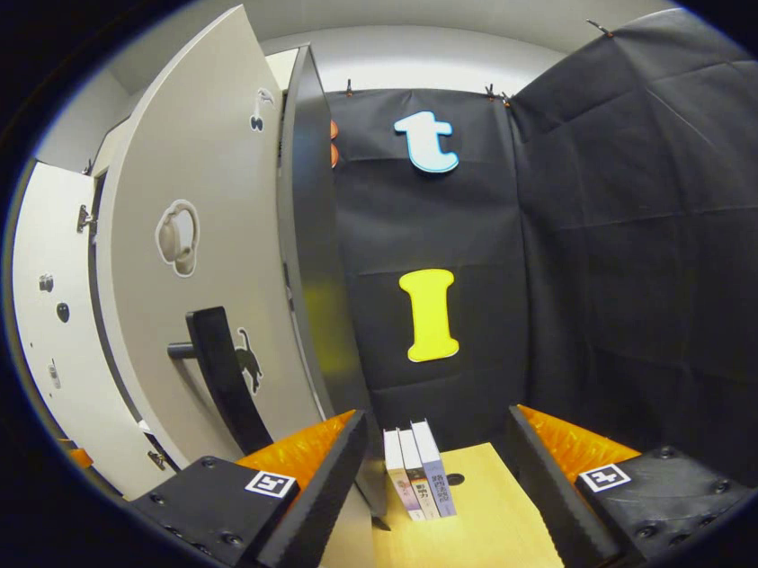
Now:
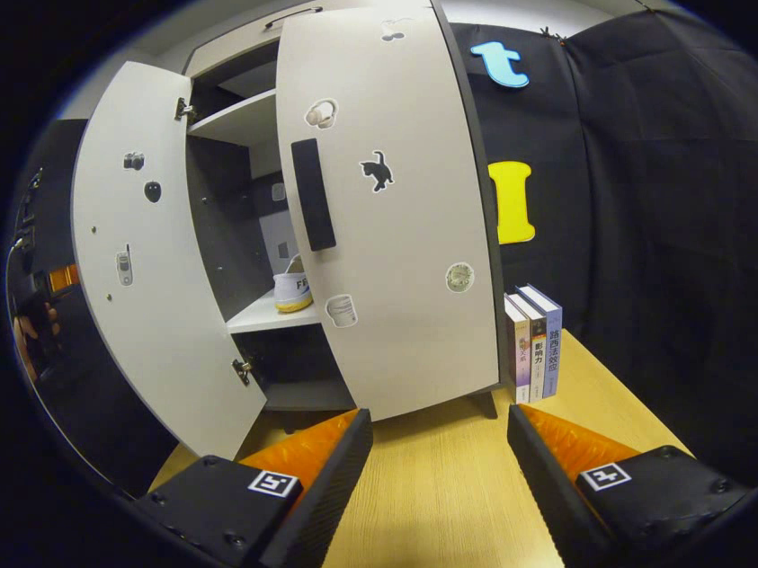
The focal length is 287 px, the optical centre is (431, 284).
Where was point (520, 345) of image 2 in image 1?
[399, 485]
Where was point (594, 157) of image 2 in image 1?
[533, 250]
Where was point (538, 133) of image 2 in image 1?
[465, 229]
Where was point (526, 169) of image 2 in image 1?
[448, 276]
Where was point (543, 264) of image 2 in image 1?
[467, 380]
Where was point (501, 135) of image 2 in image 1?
[420, 236]
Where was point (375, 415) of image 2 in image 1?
hidden
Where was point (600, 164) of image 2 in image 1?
[538, 257]
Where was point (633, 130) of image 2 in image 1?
[576, 215]
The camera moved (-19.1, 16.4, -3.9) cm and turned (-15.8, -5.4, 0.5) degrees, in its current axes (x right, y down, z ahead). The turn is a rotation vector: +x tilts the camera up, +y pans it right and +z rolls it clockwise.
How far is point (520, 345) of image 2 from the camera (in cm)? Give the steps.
Same point in image 1: (399, 485)
Lens distortion: too large to triangulate
Estimated depth ≈ 53.7 cm
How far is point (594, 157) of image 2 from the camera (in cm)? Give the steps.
Same point in image 1: (533, 250)
Lens distortion: too large to triangulate
Estimated depth ≈ 84.7 cm
